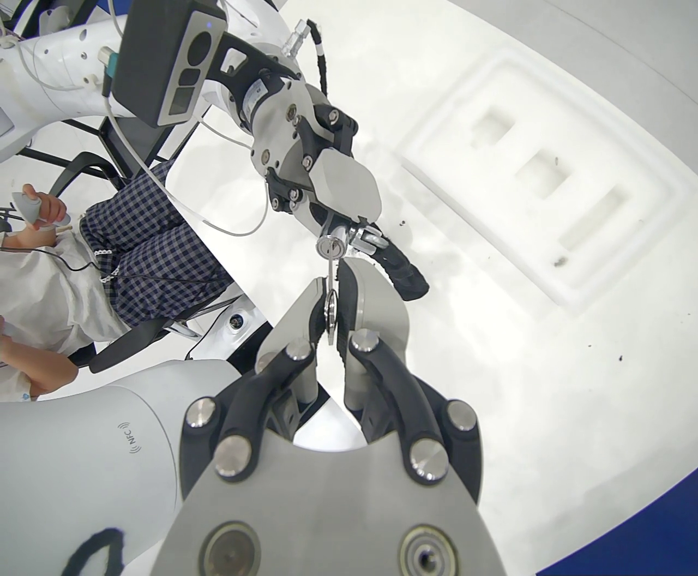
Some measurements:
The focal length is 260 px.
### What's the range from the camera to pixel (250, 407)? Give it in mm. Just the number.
67

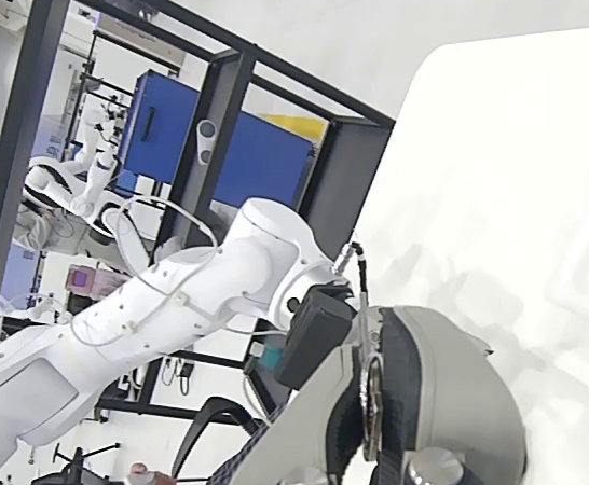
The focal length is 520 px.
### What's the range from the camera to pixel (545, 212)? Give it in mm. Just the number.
456

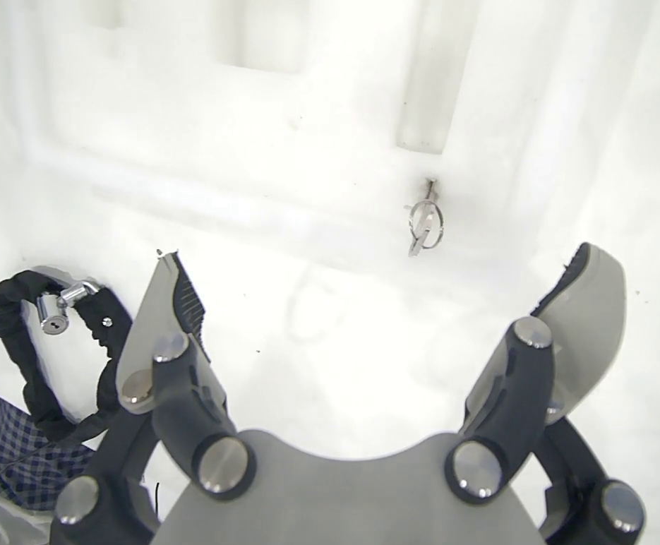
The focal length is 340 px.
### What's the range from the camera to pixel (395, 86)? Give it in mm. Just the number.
137

